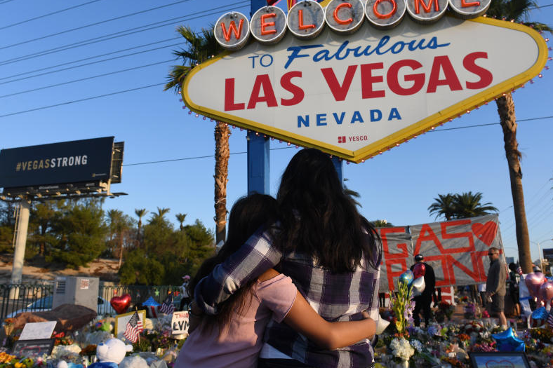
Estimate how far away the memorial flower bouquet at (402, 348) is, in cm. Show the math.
Endpoints: (390, 349), (414, 349)
Physical size ≈ 23.3 cm
Apparent size = 414 − 390 = 24 px
Focal length ≈ 430 px
Distance from the camera = focal length × physical size ÷ apparent size = 430 × 23.3 ÷ 24 = 417.5 cm
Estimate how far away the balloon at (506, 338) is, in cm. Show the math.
Endpoints: (494, 340), (523, 341)
Physical size ≈ 32.2 cm
Apparent size = √((523 − 494)² + (341 − 340)²) = 29 px
Distance from the camera = focal length × physical size ÷ apparent size = 430 × 32.2 ÷ 29 = 477.4 cm
